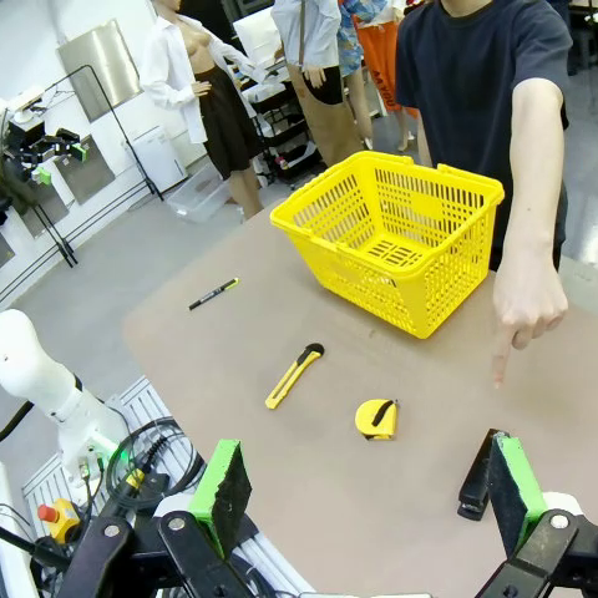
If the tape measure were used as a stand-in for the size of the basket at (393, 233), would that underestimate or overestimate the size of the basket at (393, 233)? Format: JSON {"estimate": "underestimate"}
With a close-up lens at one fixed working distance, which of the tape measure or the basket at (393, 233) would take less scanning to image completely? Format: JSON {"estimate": "the tape measure"}
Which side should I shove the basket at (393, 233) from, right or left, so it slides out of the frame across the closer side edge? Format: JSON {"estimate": "left"}
